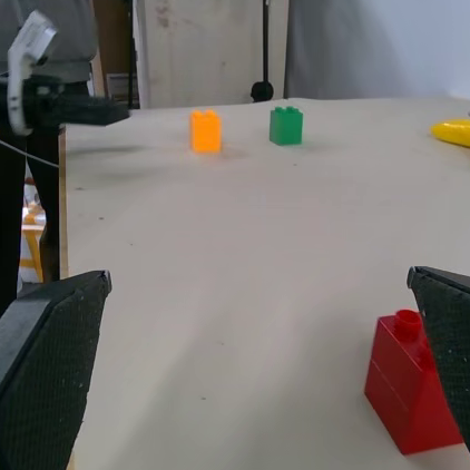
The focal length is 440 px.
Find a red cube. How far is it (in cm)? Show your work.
Position in the image: (412, 385)
Edge pixels: (379, 318), (425, 451)
Size in pixels = √((425 - 379)² + (451 - 318)²) = 141 px
Real size ≈ 4.8 cm
Distance = focal length × real size / size in pixels = 440 × 4.8 / 141 = 15.0 cm
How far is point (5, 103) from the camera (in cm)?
42.5
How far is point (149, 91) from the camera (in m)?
1.141
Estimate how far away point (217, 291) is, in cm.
24.4
